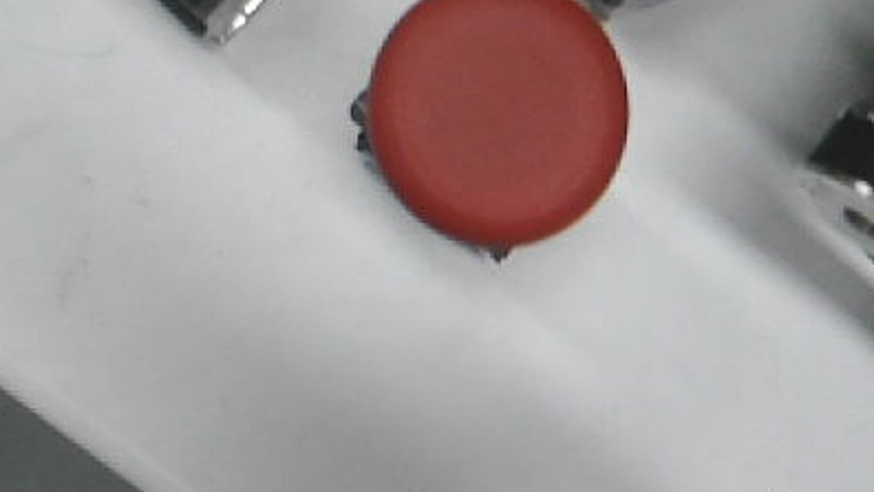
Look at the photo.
Planning a pinch grasp: is the red button narrower than the 0.02 meters finger gap? Format: JSON
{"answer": false}
